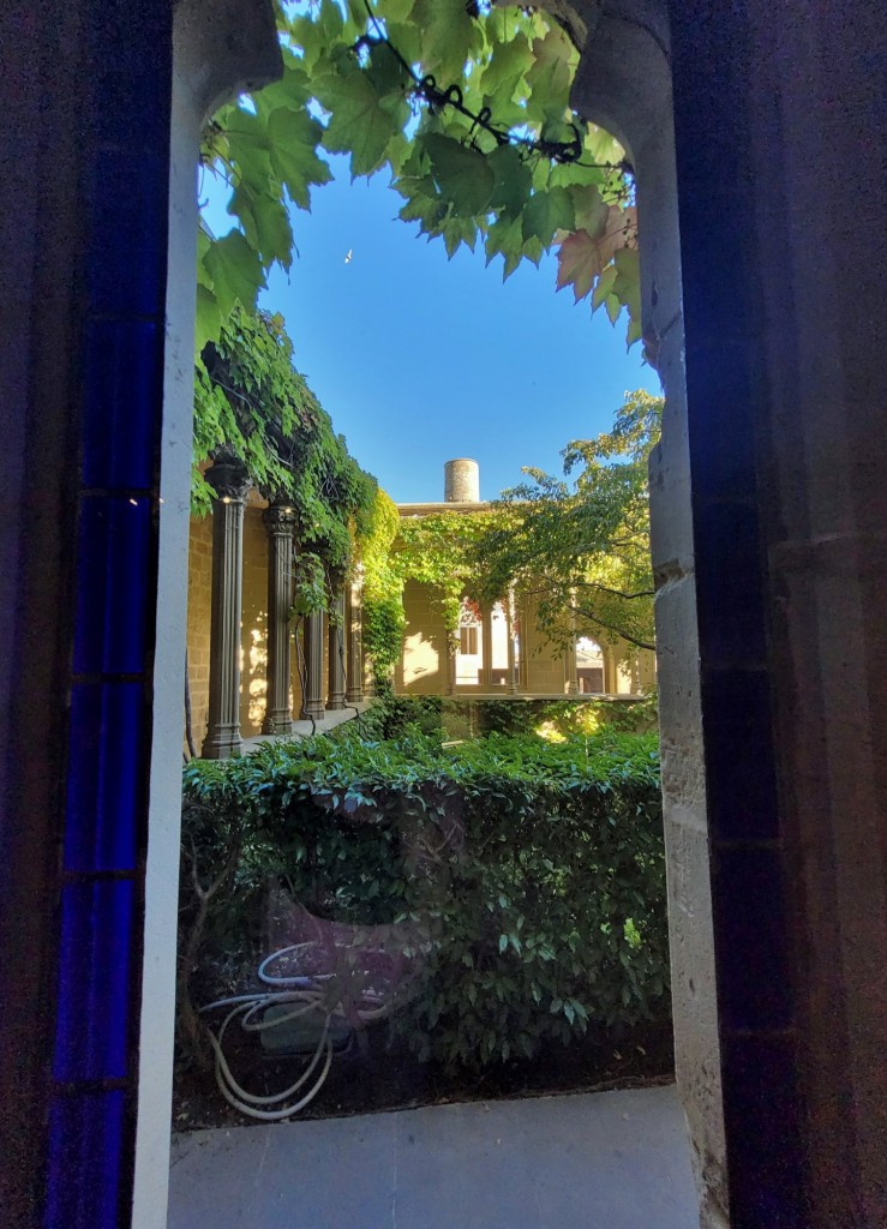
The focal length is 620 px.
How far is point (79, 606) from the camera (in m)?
0.926
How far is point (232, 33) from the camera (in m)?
1.024
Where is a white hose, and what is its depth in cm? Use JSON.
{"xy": [301, 1006], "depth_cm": 217.0}
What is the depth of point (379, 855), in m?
2.054
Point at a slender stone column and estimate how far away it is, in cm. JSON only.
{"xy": [225, 605], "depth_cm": 417.9}
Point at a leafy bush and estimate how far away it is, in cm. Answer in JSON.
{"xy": [461, 868], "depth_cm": 205.2}
